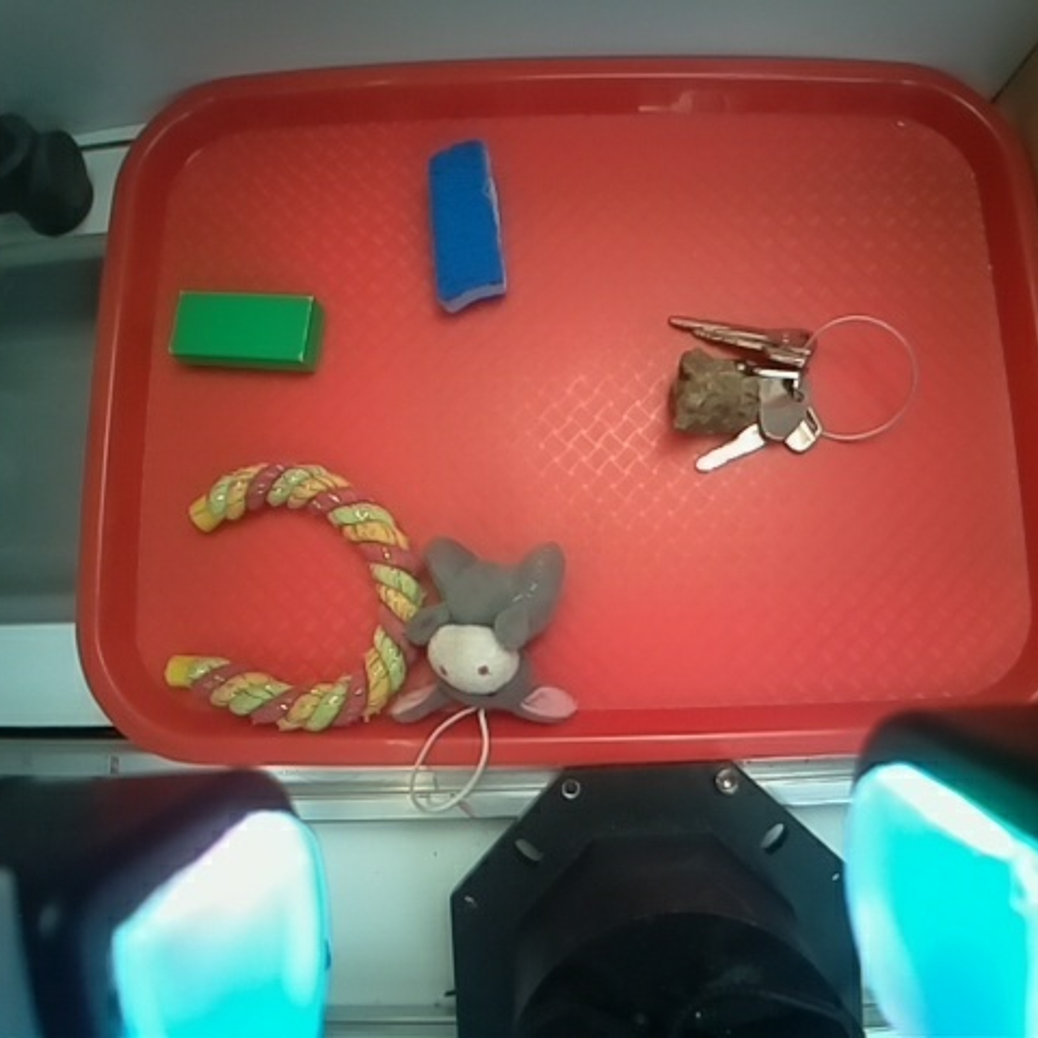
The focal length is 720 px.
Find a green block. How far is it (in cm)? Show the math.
Position in the image: (225, 329)
Edge pixels: (244, 365), (249, 294)
Size in pixels = sqrt((249 - 244)**2 + (365 - 294)**2) = 71 px
True size ~ 3.1 cm
Depth = focal length * true size / size in pixels = 720 * 3.1 / 71 = 31.4 cm
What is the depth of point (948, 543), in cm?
29.2
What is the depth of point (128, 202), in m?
0.304
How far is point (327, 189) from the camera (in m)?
0.311
